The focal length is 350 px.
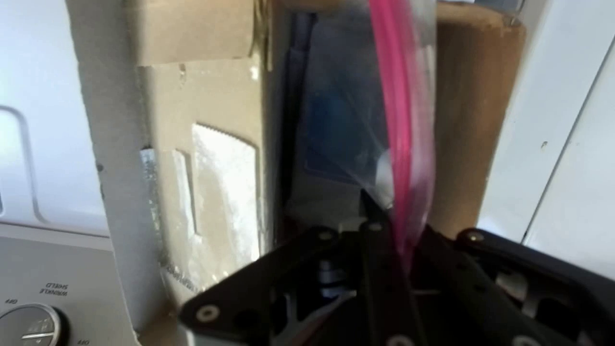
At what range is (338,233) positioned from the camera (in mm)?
123

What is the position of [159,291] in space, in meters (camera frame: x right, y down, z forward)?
(-0.109, 0.084, 0.256)

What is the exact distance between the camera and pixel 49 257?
38.0 centimetres

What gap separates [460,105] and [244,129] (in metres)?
0.094

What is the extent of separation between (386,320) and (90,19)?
18.8cm

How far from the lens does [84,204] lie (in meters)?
0.399

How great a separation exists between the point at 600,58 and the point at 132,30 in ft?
1.355

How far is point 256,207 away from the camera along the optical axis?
166mm

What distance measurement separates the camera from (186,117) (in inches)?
7.15

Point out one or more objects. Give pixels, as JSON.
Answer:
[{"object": "pink strip", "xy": [401, 120]}]

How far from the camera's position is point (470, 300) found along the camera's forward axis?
0.275 feet

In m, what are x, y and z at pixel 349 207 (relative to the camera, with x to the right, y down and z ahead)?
(0.019, 0.015, 0.166)

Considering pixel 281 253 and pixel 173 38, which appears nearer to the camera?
pixel 281 253

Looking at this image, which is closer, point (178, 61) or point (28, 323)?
point (178, 61)

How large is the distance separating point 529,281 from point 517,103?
31.7 cm

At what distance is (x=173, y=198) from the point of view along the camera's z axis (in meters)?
0.216

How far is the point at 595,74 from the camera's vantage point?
0.353m
